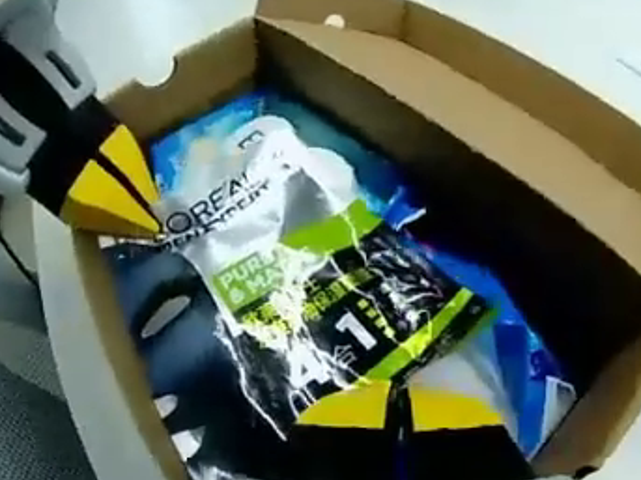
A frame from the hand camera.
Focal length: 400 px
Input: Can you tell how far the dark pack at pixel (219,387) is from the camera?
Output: approx. 136 millimetres
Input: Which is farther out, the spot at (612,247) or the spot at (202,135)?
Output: the spot at (202,135)
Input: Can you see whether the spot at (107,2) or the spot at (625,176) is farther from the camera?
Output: the spot at (107,2)
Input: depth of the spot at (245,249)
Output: approx. 165 millimetres
